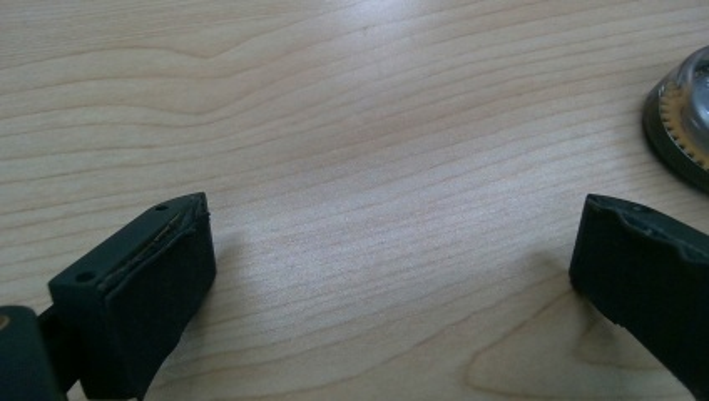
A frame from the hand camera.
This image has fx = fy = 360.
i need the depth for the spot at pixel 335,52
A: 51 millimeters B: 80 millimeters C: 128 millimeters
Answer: C
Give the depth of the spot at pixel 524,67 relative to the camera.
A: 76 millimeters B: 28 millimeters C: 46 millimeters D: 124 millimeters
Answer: D
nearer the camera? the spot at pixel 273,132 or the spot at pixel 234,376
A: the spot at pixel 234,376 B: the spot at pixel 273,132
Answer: A
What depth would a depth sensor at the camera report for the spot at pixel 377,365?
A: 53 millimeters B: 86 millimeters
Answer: B
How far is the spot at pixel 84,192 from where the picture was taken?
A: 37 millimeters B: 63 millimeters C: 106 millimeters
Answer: C
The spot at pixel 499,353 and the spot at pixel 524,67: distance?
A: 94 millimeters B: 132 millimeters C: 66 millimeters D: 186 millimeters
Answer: A
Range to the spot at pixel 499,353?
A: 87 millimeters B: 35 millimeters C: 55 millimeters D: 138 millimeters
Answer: A
